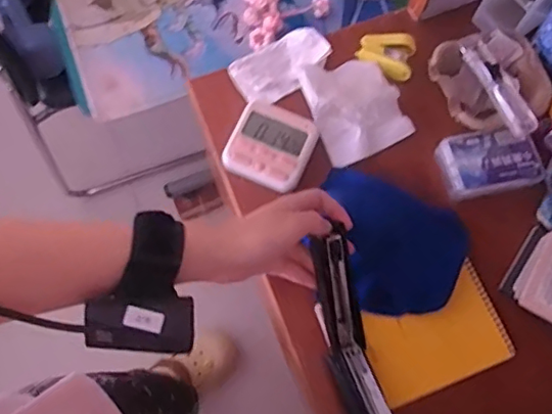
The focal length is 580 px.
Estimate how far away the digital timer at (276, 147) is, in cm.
57.6
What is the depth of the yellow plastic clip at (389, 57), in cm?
62.1
